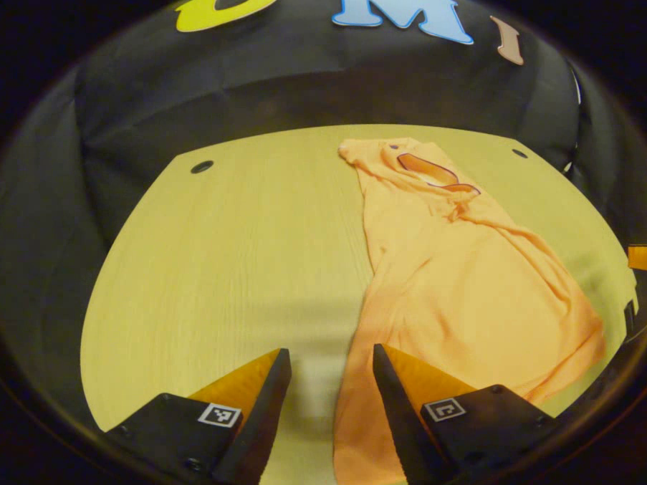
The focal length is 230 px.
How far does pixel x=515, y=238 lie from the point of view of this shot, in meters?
About 0.232 meters
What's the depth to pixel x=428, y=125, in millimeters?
About 573 millimeters
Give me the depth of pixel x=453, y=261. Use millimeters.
About 220 millimeters
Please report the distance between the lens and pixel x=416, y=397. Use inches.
About 2.8 inches
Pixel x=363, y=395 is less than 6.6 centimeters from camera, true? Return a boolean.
False
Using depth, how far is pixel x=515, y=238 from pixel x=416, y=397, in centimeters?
About 28.6 centimeters
